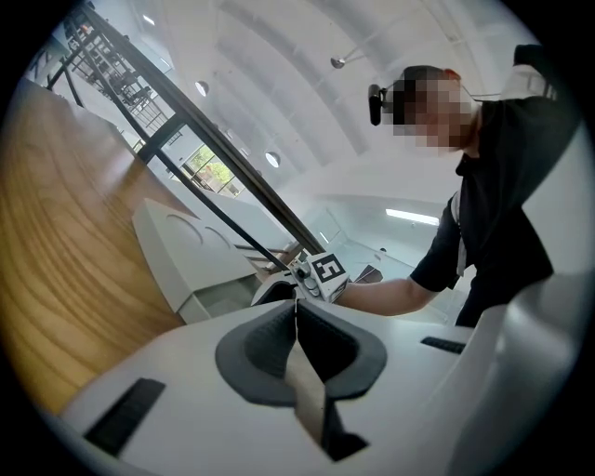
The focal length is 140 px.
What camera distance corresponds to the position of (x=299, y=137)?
3.88 metres

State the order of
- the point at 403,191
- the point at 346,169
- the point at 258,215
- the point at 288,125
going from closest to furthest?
the point at 403,191, the point at 258,215, the point at 346,169, the point at 288,125

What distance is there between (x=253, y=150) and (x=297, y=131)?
3.09 meters

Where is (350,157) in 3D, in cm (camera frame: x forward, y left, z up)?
(329.7, -144.0, 202.2)

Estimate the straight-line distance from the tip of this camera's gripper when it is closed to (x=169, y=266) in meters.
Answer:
0.18

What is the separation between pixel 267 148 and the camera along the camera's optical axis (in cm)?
549.0

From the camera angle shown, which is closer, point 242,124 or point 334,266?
point 334,266

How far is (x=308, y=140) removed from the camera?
12.549 feet

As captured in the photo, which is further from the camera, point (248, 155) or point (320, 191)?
point (248, 155)

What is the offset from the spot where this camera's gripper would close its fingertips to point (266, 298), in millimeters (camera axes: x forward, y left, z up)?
(146, 66, -73)

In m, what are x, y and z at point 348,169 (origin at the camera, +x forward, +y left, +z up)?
(2.891, -1.166, 1.453)

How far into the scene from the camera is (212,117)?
4.68 metres

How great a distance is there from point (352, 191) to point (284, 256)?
5.112 ft

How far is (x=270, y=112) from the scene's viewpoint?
3.62 metres

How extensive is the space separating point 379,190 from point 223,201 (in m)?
2.23

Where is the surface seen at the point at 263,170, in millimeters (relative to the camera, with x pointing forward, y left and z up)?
(6332, 1579, 3067)

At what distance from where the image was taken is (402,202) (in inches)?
56.10

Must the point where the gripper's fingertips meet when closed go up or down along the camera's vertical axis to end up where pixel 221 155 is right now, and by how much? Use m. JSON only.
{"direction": "up", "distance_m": 0.378}

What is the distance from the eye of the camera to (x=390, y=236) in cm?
321.9

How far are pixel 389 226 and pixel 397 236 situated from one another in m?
0.43

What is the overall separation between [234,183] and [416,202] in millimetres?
7215

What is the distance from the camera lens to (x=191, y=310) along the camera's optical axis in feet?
0.45

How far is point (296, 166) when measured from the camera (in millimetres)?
5378

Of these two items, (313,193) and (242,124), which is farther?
(242,124)

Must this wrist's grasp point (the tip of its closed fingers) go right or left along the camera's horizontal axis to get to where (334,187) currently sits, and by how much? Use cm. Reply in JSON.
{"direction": "right", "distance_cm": 77.4}

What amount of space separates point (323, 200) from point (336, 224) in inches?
50.25

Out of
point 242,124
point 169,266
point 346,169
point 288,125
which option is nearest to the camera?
point 169,266
